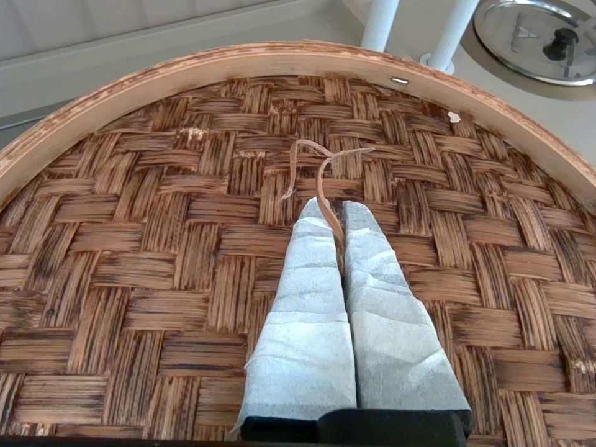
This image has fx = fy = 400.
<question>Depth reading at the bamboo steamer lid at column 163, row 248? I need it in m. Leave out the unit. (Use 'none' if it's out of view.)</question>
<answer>0.161</answer>
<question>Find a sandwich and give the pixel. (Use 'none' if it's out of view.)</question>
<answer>none</answer>
